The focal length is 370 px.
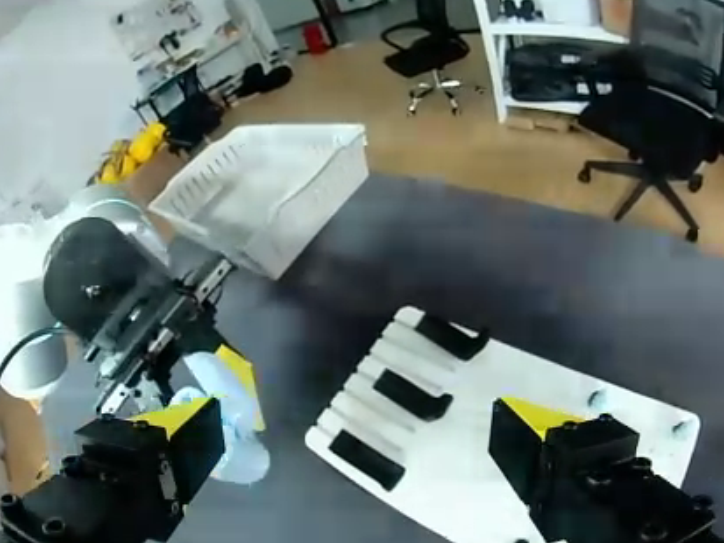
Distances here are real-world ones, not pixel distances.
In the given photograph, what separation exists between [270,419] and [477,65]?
2.895m

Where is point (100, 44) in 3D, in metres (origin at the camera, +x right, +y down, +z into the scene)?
(-2.793, -2.418, 2.653)

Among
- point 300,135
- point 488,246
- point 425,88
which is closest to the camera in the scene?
point 488,246

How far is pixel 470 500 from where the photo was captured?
0.222 metres

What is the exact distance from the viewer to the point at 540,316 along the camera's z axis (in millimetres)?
304

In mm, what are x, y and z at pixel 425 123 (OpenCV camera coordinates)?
(372, -881, 2063)

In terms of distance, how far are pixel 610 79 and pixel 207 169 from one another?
5.550ft

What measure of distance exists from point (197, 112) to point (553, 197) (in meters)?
2.575

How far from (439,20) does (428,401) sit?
2.294 meters

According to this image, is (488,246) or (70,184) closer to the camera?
(488,246)

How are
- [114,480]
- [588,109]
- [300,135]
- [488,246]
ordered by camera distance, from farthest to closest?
[588,109], [300,135], [488,246], [114,480]

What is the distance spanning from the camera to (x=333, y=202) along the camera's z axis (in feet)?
1.622

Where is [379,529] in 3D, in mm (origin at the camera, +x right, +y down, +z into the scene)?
(12, 197, 233)

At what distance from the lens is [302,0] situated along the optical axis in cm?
354.8

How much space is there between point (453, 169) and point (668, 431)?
1643mm

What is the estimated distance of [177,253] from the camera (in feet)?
1.921

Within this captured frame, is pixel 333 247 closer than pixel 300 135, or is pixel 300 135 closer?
pixel 333 247

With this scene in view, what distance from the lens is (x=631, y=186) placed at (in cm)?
125.1

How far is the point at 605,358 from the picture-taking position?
25.5 cm

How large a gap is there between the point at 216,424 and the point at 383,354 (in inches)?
9.33

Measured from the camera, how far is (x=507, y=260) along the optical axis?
0.356 meters

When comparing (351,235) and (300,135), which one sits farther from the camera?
(300,135)

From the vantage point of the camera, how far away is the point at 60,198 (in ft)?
9.563
